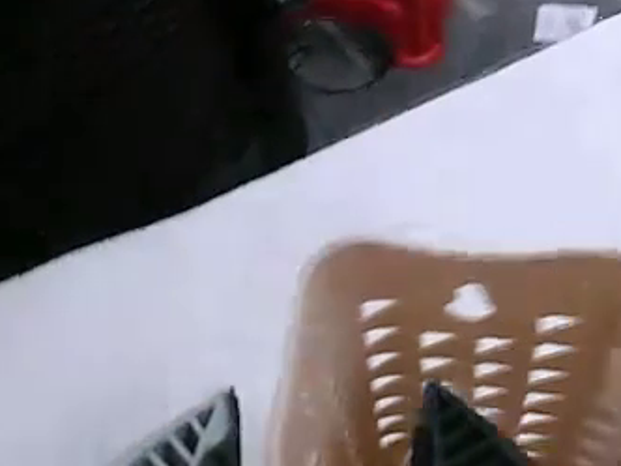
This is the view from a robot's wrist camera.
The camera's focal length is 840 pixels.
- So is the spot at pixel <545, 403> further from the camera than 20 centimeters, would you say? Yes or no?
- yes
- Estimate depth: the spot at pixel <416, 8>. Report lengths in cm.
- I'd say 139.3 centimeters.
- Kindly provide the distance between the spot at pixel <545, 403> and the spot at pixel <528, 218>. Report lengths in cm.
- That's roughly 14.3 centimeters.
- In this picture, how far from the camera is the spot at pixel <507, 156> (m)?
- About 0.422 meters.
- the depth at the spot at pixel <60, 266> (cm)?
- It's about 43.5 centimeters away.
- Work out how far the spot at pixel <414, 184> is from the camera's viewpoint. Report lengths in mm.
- Estimated at 422 millimeters.
